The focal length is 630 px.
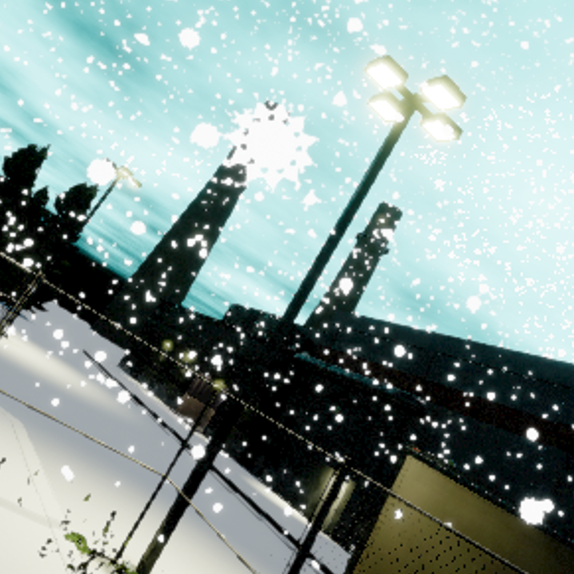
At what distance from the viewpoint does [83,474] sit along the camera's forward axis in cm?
1587

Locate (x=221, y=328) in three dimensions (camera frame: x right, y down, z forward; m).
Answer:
(-5.25, 2.98, 53.91)

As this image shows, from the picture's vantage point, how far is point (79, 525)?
12.1 m

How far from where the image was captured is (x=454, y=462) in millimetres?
28862

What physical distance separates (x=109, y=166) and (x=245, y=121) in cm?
320

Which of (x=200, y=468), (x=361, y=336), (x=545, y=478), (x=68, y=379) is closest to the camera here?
(x=200, y=468)

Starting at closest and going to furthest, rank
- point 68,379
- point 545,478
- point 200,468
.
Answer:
1. point 200,468
2. point 545,478
3. point 68,379

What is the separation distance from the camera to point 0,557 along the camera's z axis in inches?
324

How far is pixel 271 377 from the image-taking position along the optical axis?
4357cm

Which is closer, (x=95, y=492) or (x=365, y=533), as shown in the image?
(x=365, y=533)

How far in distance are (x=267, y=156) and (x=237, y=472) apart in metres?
34.4

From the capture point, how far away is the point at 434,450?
3017 cm

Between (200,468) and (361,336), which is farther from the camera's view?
(361,336)

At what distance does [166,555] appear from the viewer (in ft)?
44.8

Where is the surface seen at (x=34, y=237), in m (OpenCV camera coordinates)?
(-21.94, -4.74, 56.21)

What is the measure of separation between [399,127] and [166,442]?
22.6 metres

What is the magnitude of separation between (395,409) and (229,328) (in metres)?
22.8

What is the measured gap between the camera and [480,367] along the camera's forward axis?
3053 cm

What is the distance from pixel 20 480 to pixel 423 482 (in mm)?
7494

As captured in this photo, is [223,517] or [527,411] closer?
[223,517]

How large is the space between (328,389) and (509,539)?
2613cm

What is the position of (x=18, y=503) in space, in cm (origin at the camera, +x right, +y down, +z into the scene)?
(-399, 313, 1034)

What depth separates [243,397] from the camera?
11.4m
